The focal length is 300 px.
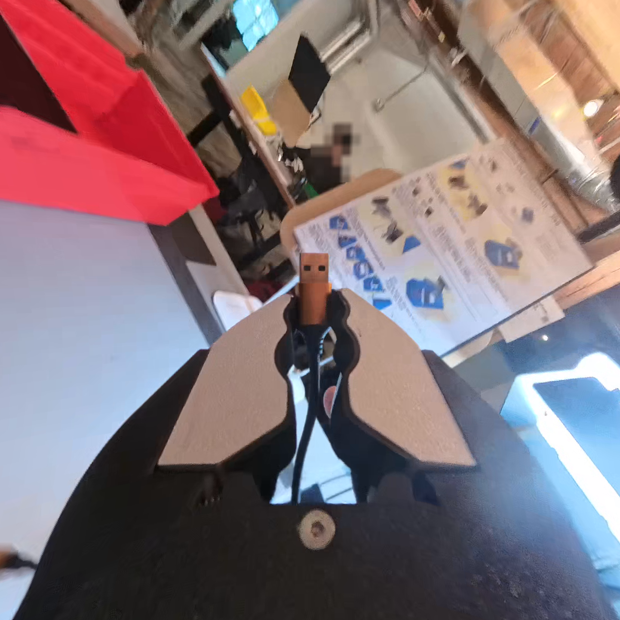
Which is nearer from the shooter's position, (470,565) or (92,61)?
(470,565)

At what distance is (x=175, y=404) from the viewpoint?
7.7cm

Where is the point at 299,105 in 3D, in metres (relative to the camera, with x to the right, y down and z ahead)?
(-0.061, -1.255, 1.887)

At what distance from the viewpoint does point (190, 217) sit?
58.3 cm

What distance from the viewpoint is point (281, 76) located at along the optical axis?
4.762m

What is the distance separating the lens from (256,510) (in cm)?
5.1

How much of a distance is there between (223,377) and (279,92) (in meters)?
2.352

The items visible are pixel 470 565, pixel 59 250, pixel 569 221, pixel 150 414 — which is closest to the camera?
pixel 470 565

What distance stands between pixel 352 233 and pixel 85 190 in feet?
1.131

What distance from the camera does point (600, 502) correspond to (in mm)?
433

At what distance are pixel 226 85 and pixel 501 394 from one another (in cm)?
451.9

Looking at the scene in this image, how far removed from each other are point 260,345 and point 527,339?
5.270 m

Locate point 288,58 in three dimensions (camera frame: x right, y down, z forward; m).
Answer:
(-0.312, -3.704, 4.563)

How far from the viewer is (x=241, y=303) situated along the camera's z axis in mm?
572

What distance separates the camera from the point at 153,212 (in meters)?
0.431

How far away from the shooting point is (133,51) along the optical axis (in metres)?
0.674

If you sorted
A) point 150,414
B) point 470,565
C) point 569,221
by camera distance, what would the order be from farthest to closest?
1. point 569,221
2. point 150,414
3. point 470,565

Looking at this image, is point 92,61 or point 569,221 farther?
point 569,221

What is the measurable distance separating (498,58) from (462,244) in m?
3.208

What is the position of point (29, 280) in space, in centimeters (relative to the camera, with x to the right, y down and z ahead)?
(-24.2, -2.5, 26.8)

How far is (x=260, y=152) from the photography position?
5.746ft

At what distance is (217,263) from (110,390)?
13.69 inches

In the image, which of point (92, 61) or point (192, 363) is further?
point (92, 61)
